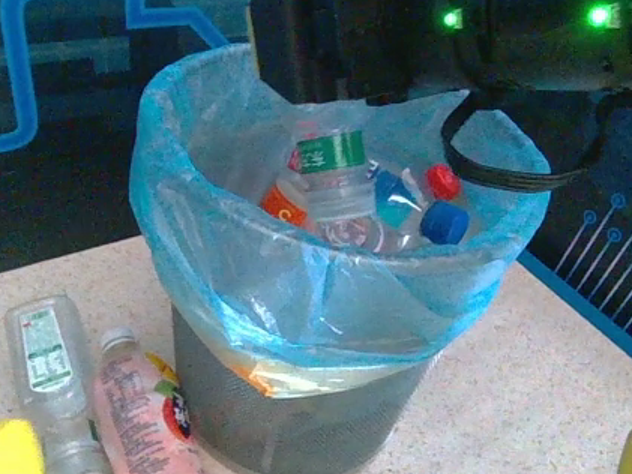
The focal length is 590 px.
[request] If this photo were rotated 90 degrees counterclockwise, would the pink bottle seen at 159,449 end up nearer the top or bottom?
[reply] bottom
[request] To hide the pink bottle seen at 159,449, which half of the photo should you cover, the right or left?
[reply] left
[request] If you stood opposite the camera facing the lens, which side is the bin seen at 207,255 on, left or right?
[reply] right
